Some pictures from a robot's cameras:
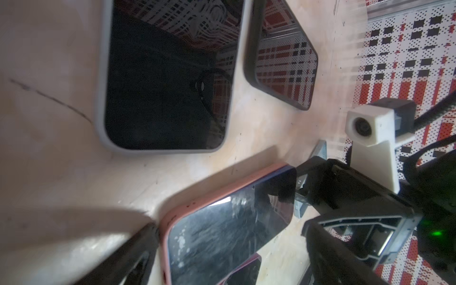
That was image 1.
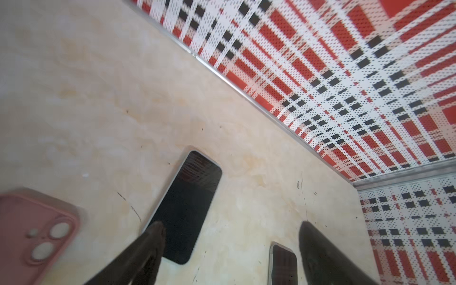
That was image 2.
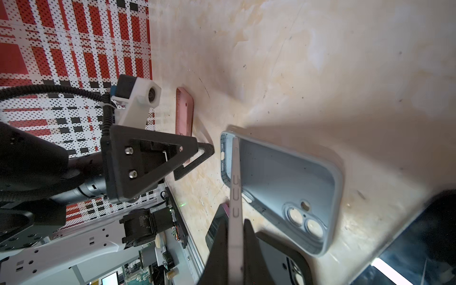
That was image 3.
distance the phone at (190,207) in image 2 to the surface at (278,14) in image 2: 40 centimeters
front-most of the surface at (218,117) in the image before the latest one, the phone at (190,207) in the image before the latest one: the phone at (190,207) in the image before the latest one
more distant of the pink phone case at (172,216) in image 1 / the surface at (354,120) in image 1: the surface at (354,120) in image 1
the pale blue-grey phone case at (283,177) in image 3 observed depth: 15 centimeters
